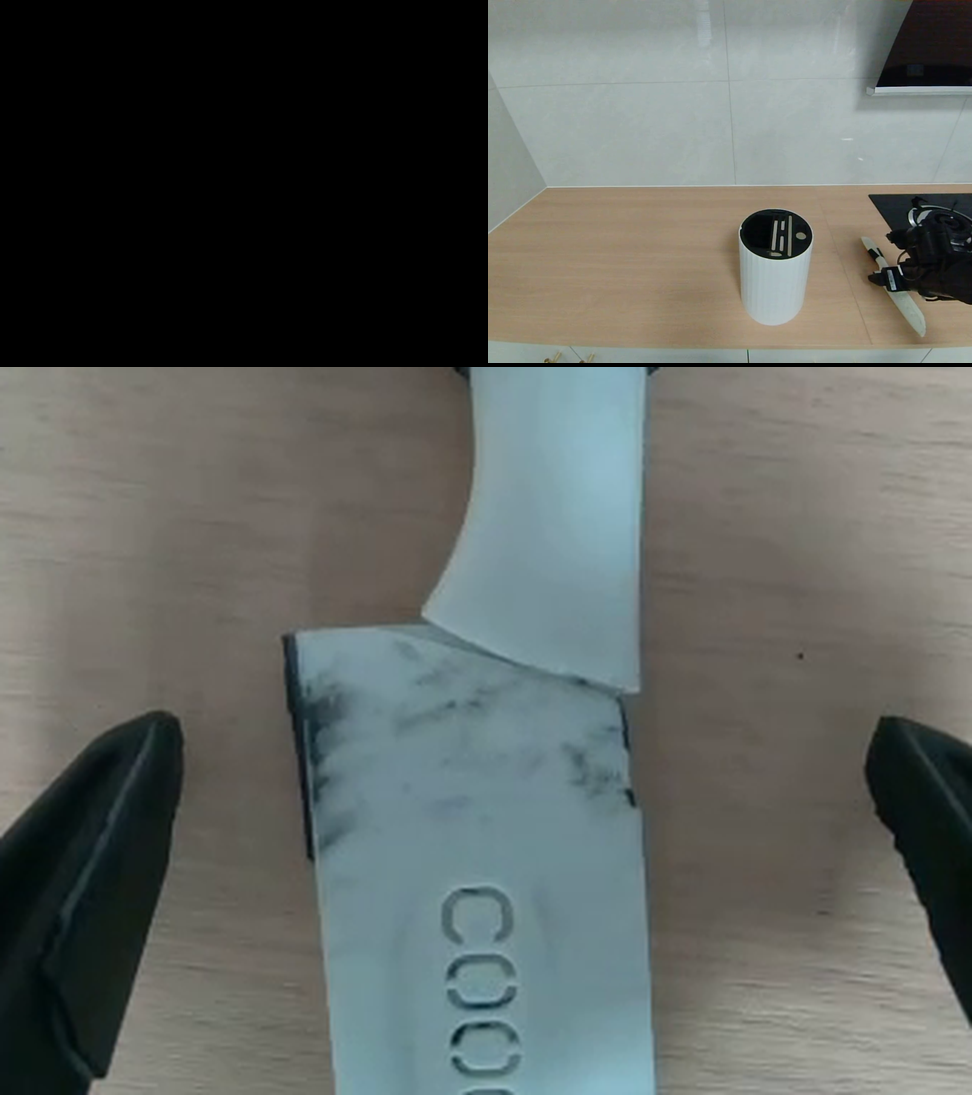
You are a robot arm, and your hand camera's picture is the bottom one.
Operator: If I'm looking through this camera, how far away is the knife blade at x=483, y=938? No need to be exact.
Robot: 13 centimeters from the camera.
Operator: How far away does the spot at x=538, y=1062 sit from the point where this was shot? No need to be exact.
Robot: Estimated at 13 centimeters.
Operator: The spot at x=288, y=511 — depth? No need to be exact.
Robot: About 14 centimeters from the camera.
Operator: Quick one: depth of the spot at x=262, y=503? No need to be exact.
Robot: 14 centimeters from the camera.
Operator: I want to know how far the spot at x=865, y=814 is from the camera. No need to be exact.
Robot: Roughly 14 centimeters from the viewpoint.
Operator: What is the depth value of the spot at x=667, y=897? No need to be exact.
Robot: Somewhere near 14 centimeters.
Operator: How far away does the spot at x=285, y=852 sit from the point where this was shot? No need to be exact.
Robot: Approximately 14 centimeters.
